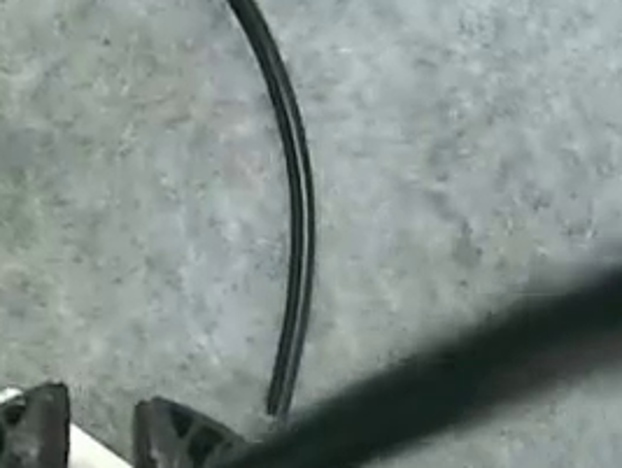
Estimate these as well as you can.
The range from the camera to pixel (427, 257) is 0.196 metres.
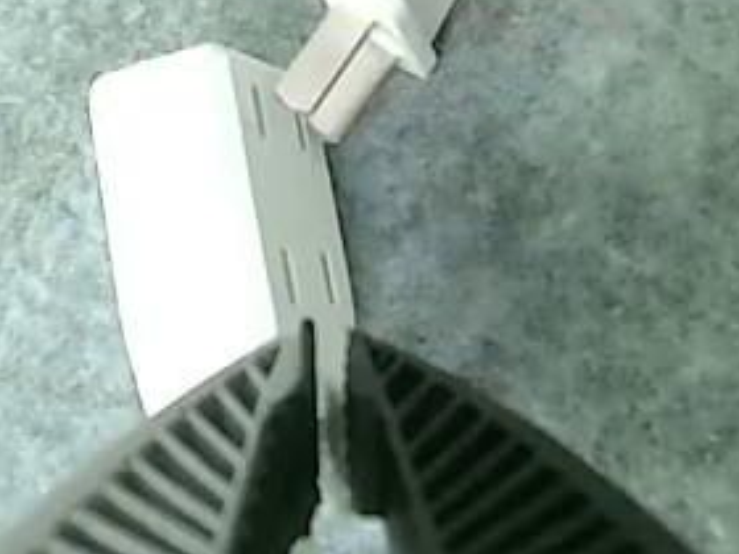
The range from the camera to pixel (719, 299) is 0.149 metres.
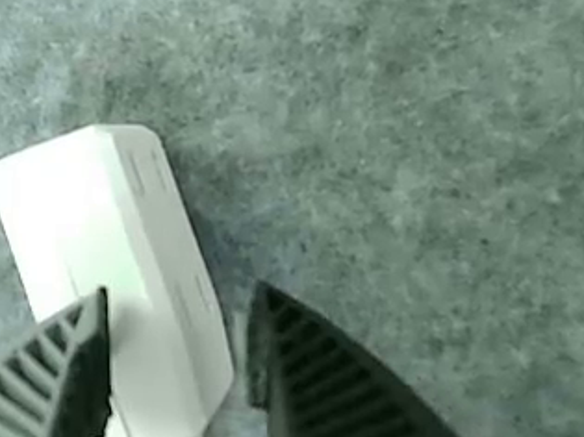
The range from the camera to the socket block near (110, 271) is 0.129 metres.
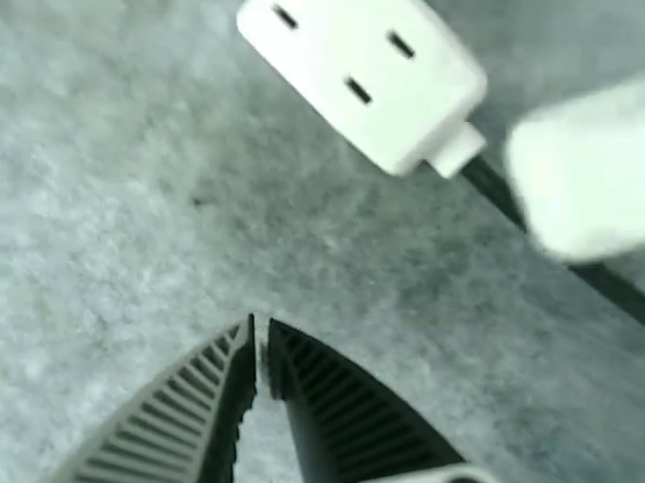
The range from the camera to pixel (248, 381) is 0.113 metres.
